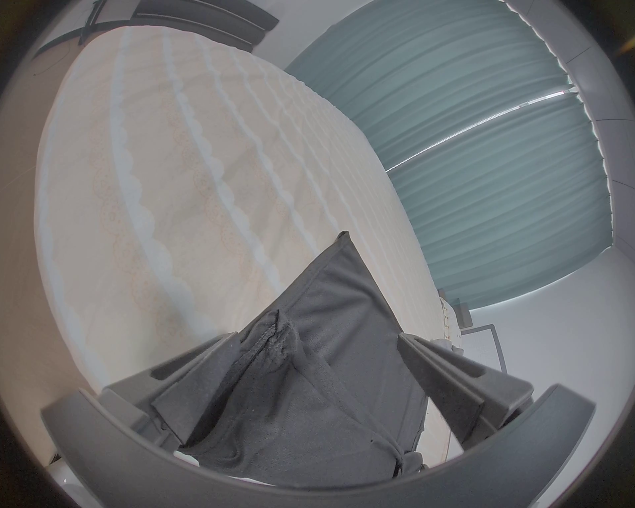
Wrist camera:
**Question:** I want to know how far pixel [470, 289] is from the camera. Report lengths in centimetres.
**Answer:** approximately 142.4 cm

**Question:** I want to know how far pixel [313, 263] is from the camera. Report lengths in centimetres.
**Answer:** approximately 20.3 cm

**Question:** Range to pixel [203, 217] (centimetres)?
**Answer:** approximately 12.1 cm

**Question:** how far is pixel [300, 403] from pixel [313, 263] in real life
Report lengths in centimetres.
**Answer:** approximately 14.3 cm

**Question:** Which is the more faraway one, pixel [300, 403] or pixel [372, 101]?
**Answer:** pixel [372, 101]

